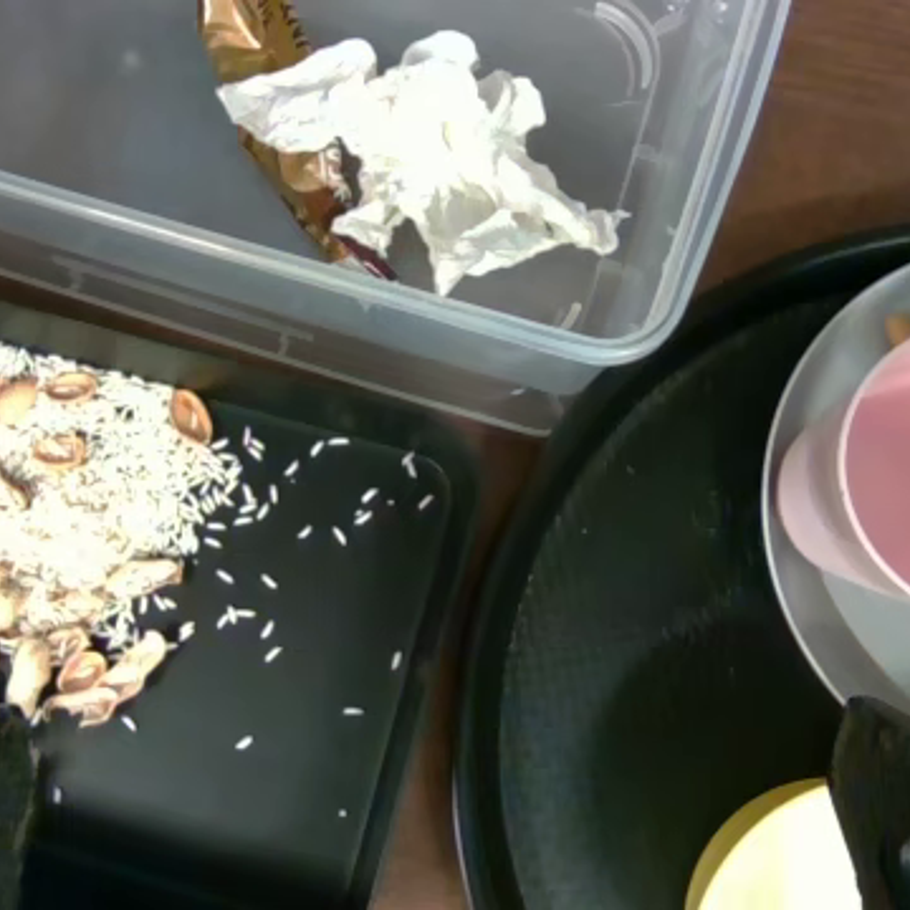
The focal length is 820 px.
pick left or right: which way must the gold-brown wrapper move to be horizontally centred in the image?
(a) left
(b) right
b
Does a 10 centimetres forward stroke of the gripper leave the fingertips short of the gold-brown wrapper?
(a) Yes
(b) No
a
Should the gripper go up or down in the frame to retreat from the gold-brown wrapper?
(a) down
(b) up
a
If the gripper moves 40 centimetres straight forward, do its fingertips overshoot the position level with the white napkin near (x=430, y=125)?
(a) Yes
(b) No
a
